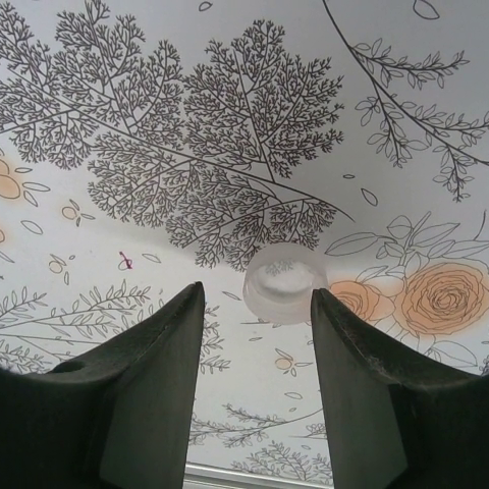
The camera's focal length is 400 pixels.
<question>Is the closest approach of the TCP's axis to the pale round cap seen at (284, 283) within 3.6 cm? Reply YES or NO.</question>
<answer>YES.</answer>
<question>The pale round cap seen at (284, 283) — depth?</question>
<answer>16.6 cm.</answer>
